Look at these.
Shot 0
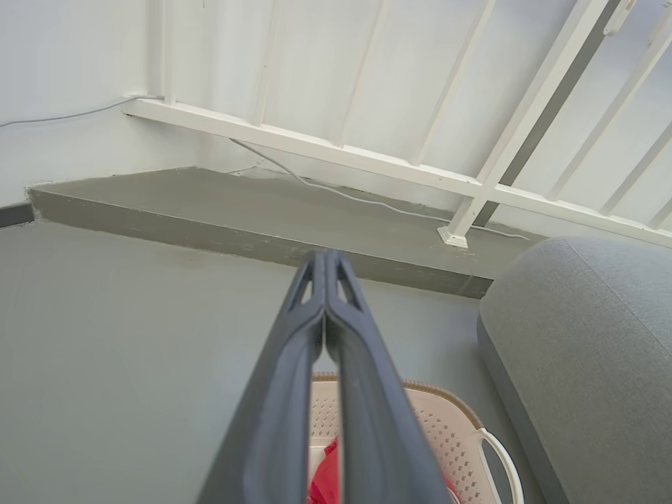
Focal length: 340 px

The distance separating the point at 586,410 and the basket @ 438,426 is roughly 18.8 centimeters.
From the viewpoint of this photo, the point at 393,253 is 83.8 centimeters away.
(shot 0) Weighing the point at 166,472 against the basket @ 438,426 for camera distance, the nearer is the point at 166,472.
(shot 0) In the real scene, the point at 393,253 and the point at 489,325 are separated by 26.6 centimeters, point to point.
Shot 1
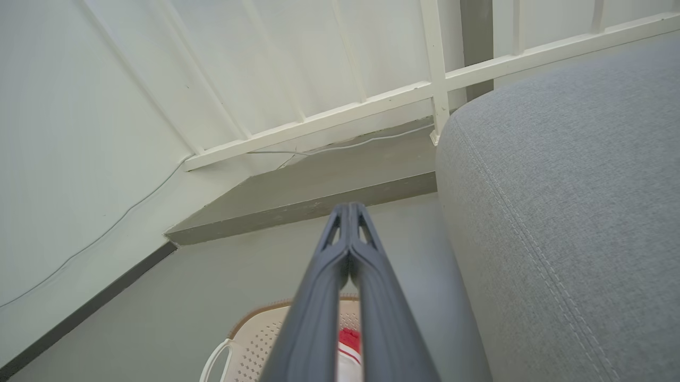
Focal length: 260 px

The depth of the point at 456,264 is 54.2 centimeters.
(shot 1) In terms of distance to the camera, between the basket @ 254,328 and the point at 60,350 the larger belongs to the point at 60,350.
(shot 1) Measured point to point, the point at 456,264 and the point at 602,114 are 37.8 centimeters apart.
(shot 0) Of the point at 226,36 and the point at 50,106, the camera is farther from the point at 226,36.
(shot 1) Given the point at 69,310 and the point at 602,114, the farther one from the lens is the point at 69,310.
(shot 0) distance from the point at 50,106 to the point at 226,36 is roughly 40.0 centimeters
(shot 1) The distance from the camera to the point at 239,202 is 91.2 centimeters.
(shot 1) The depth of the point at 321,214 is 80.4 centimeters.
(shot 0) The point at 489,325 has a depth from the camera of 66.5 centimeters.
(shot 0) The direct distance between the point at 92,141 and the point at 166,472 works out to 62.9 centimeters.
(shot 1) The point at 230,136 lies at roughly 96.2 centimeters from the camera.
